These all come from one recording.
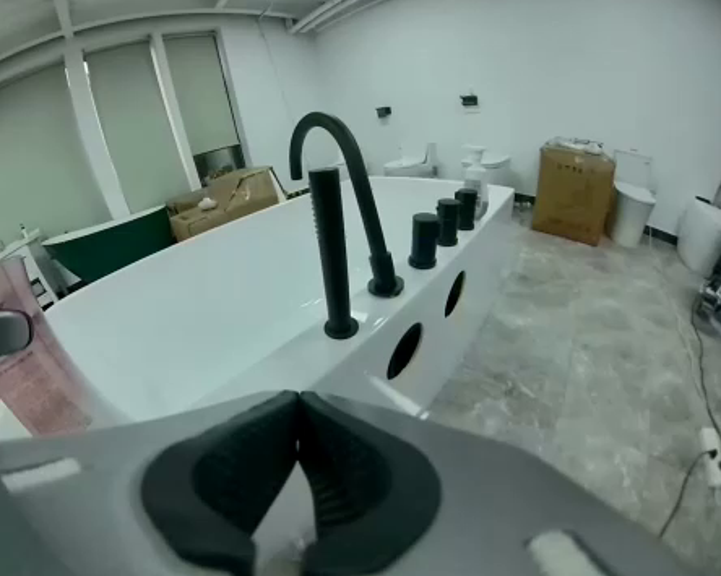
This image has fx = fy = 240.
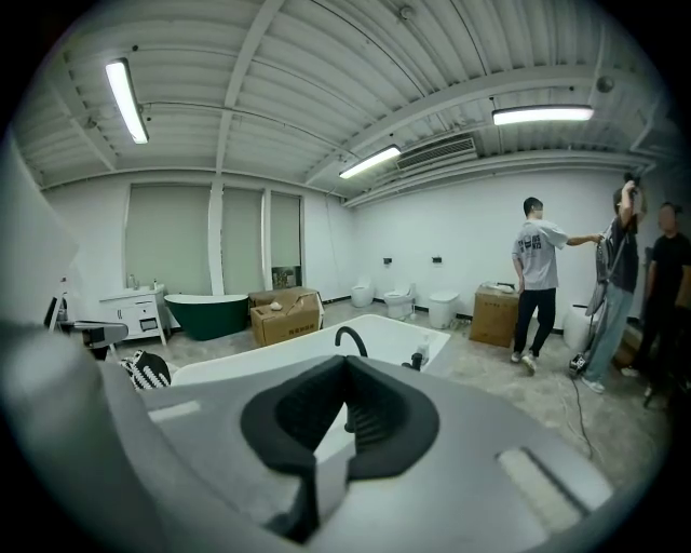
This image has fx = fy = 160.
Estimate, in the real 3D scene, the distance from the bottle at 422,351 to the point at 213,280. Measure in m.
3.23 m
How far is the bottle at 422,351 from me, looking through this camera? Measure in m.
0.69 m
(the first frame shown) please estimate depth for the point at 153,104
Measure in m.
1.74 m
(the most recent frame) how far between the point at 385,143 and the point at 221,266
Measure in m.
3.48 m
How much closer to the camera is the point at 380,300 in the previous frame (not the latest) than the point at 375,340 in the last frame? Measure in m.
1.02 m
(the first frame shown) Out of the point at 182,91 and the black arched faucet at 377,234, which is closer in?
the black arched faucet at 377,234
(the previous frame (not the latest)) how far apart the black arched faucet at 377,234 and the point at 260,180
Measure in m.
1.75 m
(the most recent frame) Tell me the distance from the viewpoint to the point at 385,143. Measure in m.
2.13 m
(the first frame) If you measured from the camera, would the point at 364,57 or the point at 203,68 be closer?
the point at 203,68
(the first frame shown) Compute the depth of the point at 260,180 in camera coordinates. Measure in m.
1.71 m
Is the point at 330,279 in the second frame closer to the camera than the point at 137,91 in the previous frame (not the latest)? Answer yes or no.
no
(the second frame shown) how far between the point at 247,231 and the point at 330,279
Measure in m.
2.22 m
